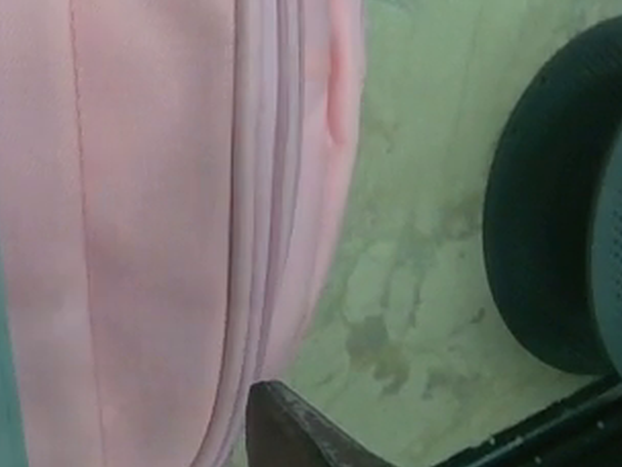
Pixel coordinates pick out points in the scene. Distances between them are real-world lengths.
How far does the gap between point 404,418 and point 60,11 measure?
0.36 m

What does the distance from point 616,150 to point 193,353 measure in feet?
0.92

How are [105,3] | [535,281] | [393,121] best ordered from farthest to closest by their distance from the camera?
1. [535,281]
2. [393,121]
3. [105,3]

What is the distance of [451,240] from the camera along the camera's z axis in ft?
1.55

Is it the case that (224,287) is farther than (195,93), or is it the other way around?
(224,287)

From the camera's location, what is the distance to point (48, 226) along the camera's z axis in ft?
0.57

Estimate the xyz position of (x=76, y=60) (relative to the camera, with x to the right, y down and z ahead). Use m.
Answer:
(-0.044, -0.033, 0.162)

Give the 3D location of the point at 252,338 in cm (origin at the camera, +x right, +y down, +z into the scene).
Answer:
(-1.4, 2.4, 20.1)

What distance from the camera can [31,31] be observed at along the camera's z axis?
16.3cm

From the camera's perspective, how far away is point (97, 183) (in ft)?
0.56

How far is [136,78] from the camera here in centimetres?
16.6

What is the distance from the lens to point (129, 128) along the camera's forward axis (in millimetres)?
169

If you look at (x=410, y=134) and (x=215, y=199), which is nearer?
(x=215, y=199)

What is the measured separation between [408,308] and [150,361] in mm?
283

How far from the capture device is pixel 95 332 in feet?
0.61

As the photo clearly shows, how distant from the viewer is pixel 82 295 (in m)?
0.18

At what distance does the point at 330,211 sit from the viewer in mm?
202

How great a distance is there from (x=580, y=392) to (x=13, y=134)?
1.464 feet

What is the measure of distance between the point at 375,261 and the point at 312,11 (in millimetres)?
273

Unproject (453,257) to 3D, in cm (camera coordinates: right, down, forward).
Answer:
(6.9, 1.2, 47.5)

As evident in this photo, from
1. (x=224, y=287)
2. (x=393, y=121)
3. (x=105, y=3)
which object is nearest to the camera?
(x=105, y=3)

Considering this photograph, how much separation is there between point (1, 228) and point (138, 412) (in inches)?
2.17

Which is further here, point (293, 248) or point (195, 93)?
point (293, 248)
